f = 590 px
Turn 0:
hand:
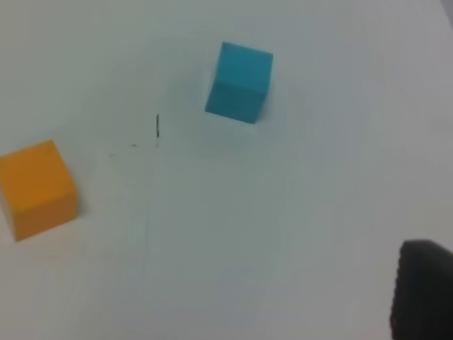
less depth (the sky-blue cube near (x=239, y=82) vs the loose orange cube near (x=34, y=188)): The loose orange cube
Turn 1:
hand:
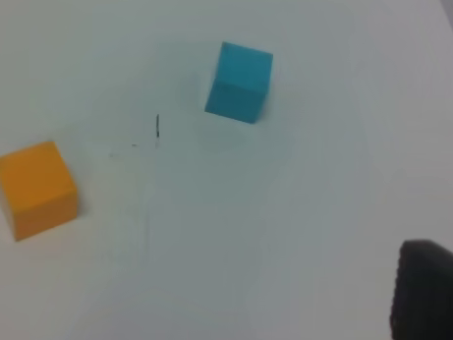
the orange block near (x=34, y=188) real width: 1.7 inches
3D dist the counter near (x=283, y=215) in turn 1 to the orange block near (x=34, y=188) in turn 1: 6.8 inches
